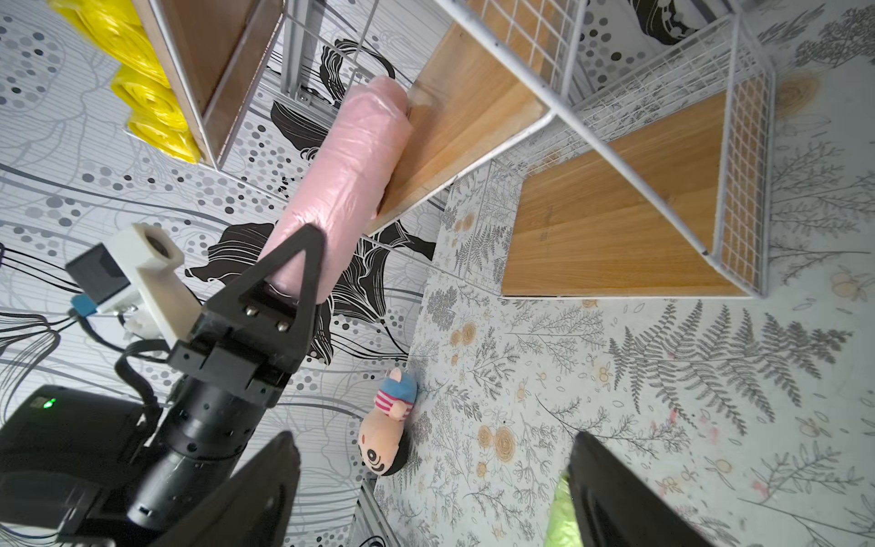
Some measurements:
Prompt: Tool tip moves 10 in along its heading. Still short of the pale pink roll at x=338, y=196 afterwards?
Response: no

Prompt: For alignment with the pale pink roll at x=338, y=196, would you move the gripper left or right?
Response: From what I can see, left.

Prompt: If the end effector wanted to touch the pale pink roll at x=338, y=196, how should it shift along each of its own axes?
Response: It's 2.9 in to the left, 1.3 in up and 6.5 in forward in the gripper's frame.

